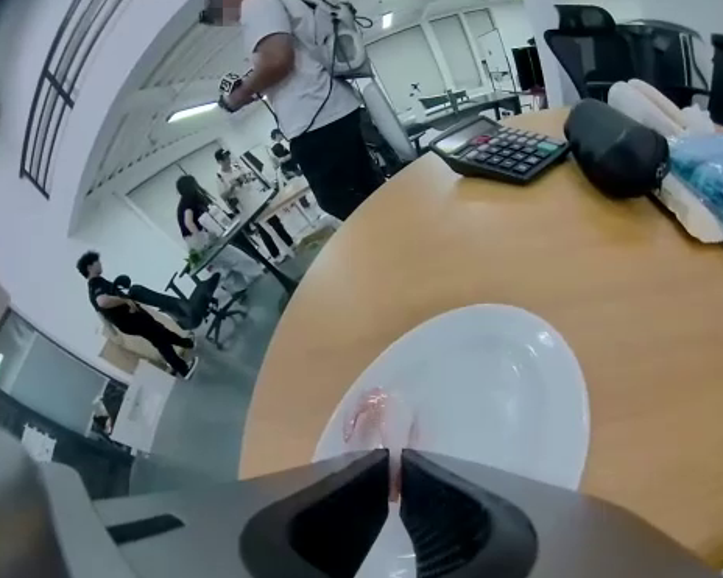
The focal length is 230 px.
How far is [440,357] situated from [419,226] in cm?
16.2

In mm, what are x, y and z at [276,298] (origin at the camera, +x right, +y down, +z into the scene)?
(-789, 73, 2183)

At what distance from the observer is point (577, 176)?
0.573 feet

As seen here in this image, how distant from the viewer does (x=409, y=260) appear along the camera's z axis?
216mm

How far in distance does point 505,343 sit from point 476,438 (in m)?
0.053

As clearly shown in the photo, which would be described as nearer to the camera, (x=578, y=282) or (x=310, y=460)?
(x=578, y=282)

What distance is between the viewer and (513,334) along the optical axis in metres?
0.107

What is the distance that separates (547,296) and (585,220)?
0.293 ft

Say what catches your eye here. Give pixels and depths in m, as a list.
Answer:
- white plate [507,385]: 0.097 m
- pink shrimp [370,416]: 0.124 m

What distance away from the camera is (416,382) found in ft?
0.406

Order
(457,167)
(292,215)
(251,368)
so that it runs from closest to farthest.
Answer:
1. (457,167)
2. (251,368)
3. (292,215)

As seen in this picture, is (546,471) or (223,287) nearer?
(546,471)

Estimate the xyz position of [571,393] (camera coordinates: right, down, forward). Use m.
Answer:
(0.093, 0.044, 0.073)

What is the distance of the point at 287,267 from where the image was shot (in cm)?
256.7

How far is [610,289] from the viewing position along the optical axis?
9.9 centimetres

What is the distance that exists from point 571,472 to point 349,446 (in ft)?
0.390

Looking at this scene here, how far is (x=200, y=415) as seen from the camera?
1.727 metres

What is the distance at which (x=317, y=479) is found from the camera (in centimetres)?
6.7
